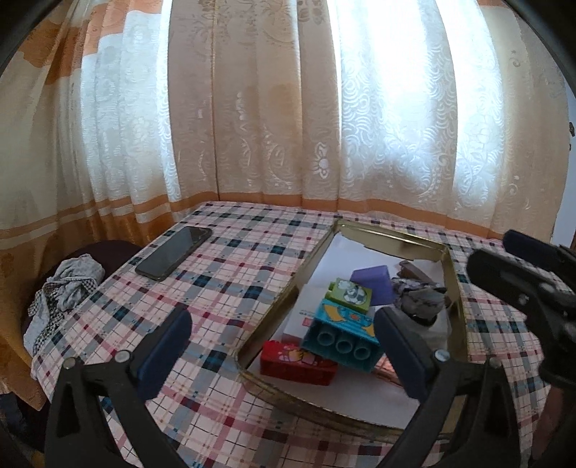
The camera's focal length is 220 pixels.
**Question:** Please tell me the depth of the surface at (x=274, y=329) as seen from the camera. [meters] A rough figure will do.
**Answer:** 0.21 m

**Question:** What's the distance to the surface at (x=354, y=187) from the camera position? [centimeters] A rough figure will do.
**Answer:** 45 cm

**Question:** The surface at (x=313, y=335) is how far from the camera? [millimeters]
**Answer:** 153 mm

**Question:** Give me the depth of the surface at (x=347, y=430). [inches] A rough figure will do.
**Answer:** 5 in

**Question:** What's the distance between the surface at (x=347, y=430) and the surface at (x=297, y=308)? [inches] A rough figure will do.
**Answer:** 5 in

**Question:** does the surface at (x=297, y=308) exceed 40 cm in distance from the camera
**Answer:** no

